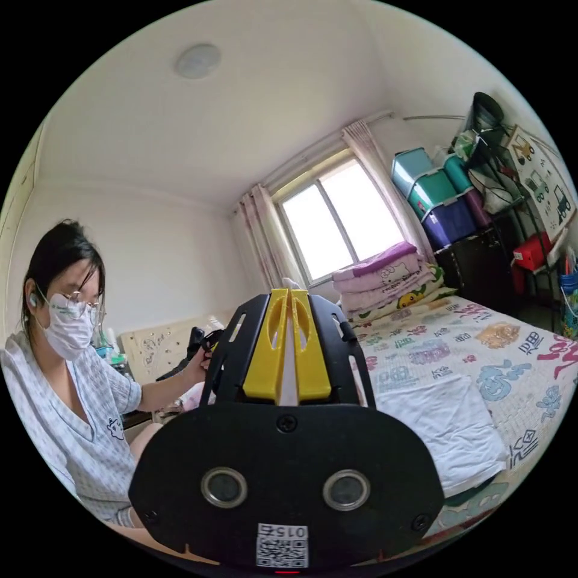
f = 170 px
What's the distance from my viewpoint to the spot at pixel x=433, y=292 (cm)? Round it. Looks like 216 centimetres.
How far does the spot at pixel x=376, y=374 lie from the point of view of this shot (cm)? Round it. Roughly 158 centimetres.
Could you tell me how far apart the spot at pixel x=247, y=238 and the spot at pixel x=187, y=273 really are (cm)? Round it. ~173 centimetres
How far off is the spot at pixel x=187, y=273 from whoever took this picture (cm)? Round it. It's about 325 centimetres away.
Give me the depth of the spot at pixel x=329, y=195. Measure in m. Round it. Approximately 3.50 metres.
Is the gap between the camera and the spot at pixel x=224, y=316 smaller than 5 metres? yes
